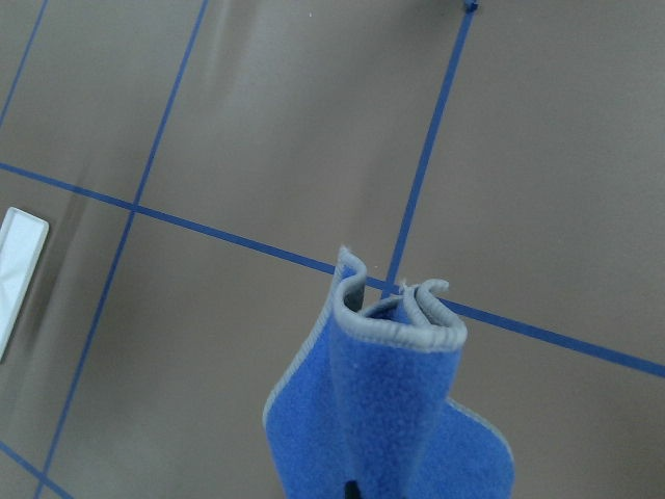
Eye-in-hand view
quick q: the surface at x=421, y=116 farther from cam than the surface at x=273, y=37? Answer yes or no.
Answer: no
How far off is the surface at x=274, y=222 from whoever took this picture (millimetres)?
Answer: Close to 587 mm.
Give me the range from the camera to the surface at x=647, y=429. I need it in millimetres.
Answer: Maybe 394 mm.
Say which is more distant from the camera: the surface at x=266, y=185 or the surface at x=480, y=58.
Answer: It would be the surface at x=266, y=185.
